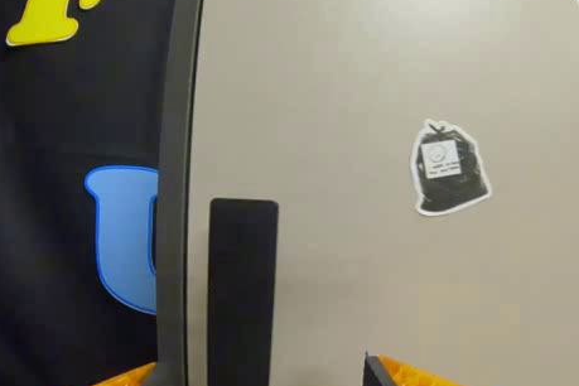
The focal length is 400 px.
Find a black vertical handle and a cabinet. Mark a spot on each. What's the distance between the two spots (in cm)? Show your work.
Black vertical handle: pixel (242, 318), depth ≈ 18.8 cm
Cabinet: pixel (434, 97), depth ≈ 18.1 cm
Offset in the image plane ≈ 15.4 cm
Depth offset = 18.8 - 18.1 = 0.7 cm
Straight-line distance = sqrt(offset in the image plane^2 + depth offset^2) = sqrt(15.4^2 + 0.7^2) = 15.4 cm
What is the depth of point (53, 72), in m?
0.635
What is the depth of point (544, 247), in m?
0.168
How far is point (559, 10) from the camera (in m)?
0.168
